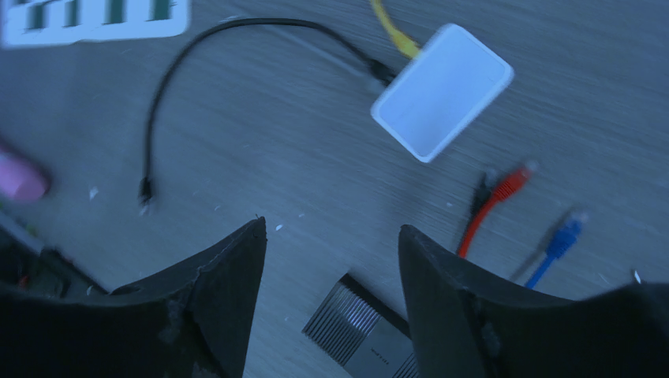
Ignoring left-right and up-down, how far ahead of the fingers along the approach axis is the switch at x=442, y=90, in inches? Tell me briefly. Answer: 6.6 inches.
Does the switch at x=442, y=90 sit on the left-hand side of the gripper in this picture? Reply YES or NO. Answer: NO.
